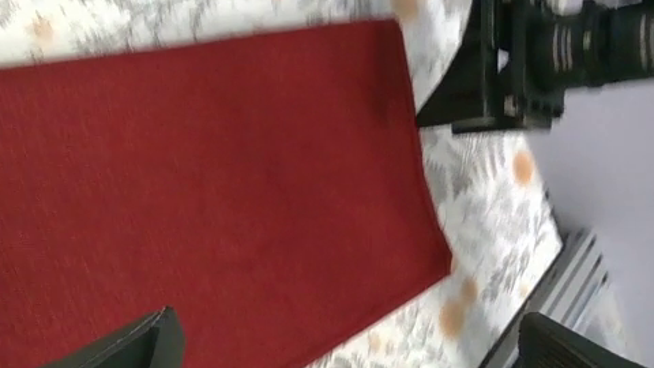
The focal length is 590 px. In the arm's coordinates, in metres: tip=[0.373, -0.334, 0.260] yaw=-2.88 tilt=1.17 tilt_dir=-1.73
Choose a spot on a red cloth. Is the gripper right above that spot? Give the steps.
Red cloth: at (17, 205)
Where the gripper would land: (49, 317)
Error right in the image: about -0.020 m
Error up in the image: about 0.059 m
Image right, in the arm's axes = (cos(yaw), sin(yaw)) = (cos(-2.88), sin(-2.88)) = (-0.966, -0.259)
Image up, in the arm's axes = (-sin(yaw), cos(yaw)) = (0.259, -0.966)
Move = error right * image right + error up * image up = -0.020 * (-0.966, -0.259) + 0.059 * (0.259, -0.966) = (0.035, -0.052) m
Goal = tip + move = (0.373, -0.334) + (0.035, -0.052) = (0.408, -0.386) m
Distance to move = sqrt(0.035^2 + (-0.052)^2) = 0.063 m
Lined up (within 0.02 m)? 0.063 >= 0.02, so no
